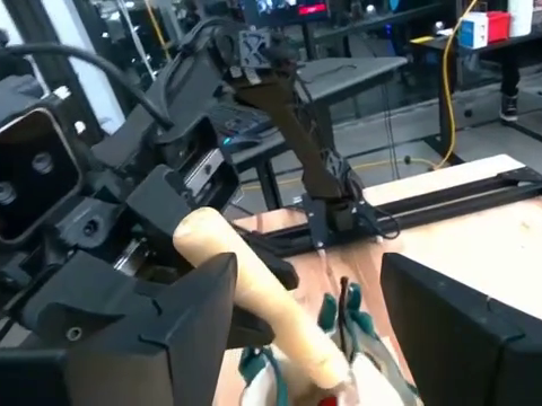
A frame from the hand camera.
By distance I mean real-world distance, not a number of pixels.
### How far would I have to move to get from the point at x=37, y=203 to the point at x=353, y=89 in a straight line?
113.4cm

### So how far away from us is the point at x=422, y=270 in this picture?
9.1cm

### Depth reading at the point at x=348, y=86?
114.2cm

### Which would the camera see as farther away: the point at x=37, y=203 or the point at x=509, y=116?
The point at x=509, y=116

